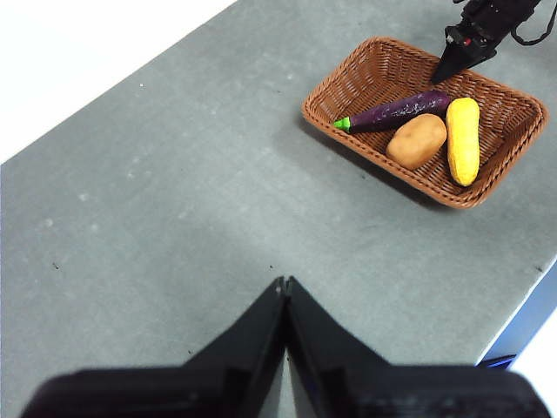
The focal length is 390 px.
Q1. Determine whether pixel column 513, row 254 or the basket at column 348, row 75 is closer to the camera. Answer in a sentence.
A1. The nearer to the camera, of pixel column 513, row 254 and the basket at column 348, row 75, is pixel column 513, row 254.

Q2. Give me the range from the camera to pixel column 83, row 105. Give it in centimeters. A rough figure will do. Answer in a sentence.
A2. From where the picture was taken, pixel column 83, row 105 is about 78 cm away.

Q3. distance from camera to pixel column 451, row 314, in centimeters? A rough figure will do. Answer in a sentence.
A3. From the lens, pixel column 451, row 314 is about 47 cm away.

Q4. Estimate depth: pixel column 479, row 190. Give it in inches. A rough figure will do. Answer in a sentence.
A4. The distance between the lens and pixel column 479, row 190 is 19 in.

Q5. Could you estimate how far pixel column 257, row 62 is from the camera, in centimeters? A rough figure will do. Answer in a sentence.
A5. Along the camera's viewing axis, pixel column 257, row 62 is 76 cm out.

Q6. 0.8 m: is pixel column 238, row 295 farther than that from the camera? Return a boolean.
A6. false

